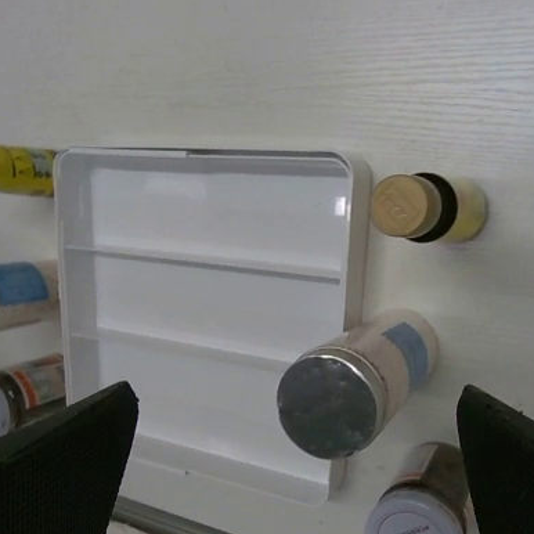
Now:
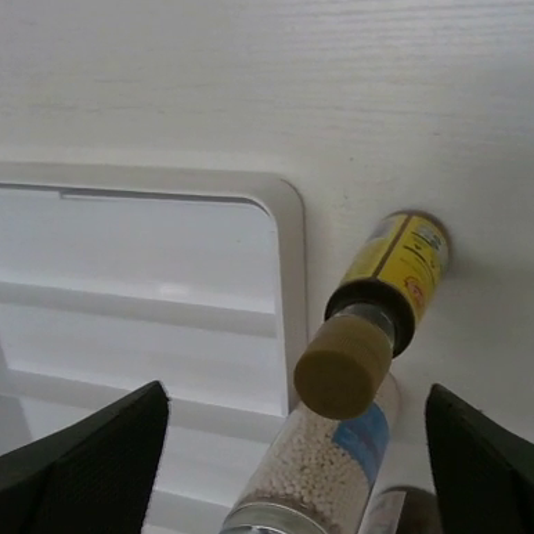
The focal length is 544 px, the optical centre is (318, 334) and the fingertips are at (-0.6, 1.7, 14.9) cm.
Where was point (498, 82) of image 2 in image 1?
[528, 81]
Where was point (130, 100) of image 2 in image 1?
[247, 98]
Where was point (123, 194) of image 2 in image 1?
[236, 152]
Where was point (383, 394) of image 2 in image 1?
[425, 332]
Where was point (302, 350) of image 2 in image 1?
[358, 307]
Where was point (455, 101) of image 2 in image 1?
[495, 96]
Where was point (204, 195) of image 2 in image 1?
[300, 152]
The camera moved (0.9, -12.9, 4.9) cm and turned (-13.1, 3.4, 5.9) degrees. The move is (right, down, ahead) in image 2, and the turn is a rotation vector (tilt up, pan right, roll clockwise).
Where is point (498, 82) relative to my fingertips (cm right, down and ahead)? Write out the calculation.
Match in image 1: (528, 81)
Lens distortion: small
With the camera's turn undone = (528, 81) rotated by (13.1, -3.4, -5.9) degrees = (483, -106)
Disparity in y = -106 − 82 = -188 px
Pixels from centre = -106 − 334 = -440 px
Depth = (focal length × move down − pixels from centre × move ahead) ÷ disparity = (544 × (-12.9) − (-440) × 4.9) ÷ (-188) = (-7017.6 − (-2156)) ÷ (-188) = -4861.6 ÷ (-188) = 25.9 cm
Right of the camera ≈ 8.7 cm
Down from the camera ≈ -12.2 cm
Offset = (right, down, depth) − fingertips = (8.7, -12.2, 25.9) − (-0.6, 1.7, 14.9) = (9.3, -13.9, 11.0) cm
Would closing now pinch that exact spot? no
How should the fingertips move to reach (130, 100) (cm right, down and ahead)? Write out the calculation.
Match in image 1: (247, 98)
Lens distortion: small
With the camera's turn undone = (247, 98) rotated by (13.1, -3.4, -5.9) degrees = (167, -61)
Disparity in y = -61 − 100 = -161 px
Pixels from centre = -61 − 334 = -395 px
Depth = (focal length × move down − pixels from centre × move ahead) ÷ disparity = (544 × (-12.9) − (-395) × 4.9) ÷ (-161) = (-7017.6 − (-1935.5)) ÷ (-161) = -5082.1 ÷ (-161) = 31.6 cm
Right of the camera ≈ -11.0 cm
Down from the camera ≈ -13.8 cm
Offset = (right, down, depth) − fingertips = (-11.0, -13.8, 31.6) − (-0.6, 1.7, 14.9) = (-10.4, -15.5, 16.7) cm
Would closing now pinch that exact spot? no
